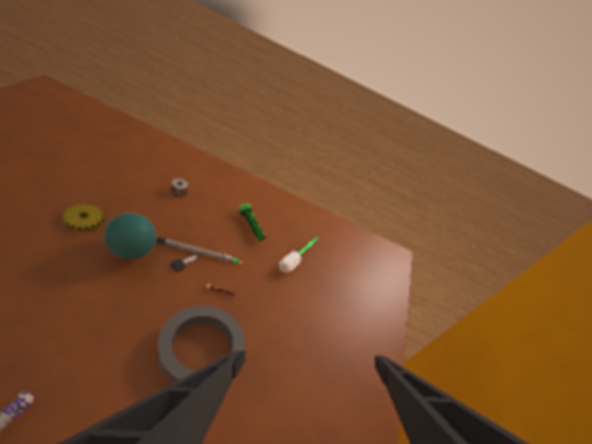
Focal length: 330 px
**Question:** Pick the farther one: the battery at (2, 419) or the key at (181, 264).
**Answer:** The key

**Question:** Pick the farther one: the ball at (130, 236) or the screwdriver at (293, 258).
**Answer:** The screwdriver

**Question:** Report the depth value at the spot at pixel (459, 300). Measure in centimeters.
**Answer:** Approx. 211.3 cm

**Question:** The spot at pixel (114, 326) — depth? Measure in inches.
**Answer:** Approx. 16.5 in

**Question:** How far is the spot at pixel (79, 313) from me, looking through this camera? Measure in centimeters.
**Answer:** Approx. 41.7 cm

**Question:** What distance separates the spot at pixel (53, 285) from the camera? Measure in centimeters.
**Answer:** Approx. 43.2 cm

